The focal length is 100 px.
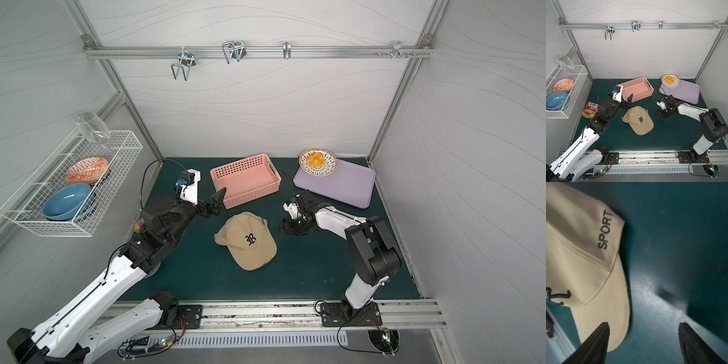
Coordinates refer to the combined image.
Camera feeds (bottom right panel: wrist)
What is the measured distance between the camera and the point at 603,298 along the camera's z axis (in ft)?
0.497

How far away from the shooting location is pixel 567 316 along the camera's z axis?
0.885ft

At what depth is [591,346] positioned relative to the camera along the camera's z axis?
0.067 meters

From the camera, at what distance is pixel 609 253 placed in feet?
0.416

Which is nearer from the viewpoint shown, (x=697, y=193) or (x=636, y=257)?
(x=697, y=193)

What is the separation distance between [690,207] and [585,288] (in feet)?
0.495

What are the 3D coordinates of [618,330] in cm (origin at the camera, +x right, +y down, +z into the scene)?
(-2.7, 8.0, 15.4)

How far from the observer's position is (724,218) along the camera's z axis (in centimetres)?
8.0

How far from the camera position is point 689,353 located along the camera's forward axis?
0.258 feet

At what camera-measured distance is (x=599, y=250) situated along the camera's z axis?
4.88 inches

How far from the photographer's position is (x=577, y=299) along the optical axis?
161 millimetres

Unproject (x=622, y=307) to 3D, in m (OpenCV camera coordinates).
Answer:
(-0.019, 0.045, 0.144)

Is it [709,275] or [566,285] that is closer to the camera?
[709,275]

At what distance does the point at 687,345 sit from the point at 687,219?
3.99 inches

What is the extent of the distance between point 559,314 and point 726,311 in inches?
14.82

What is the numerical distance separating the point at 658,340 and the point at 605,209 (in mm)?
162

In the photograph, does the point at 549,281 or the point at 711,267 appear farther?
the point at 549,281
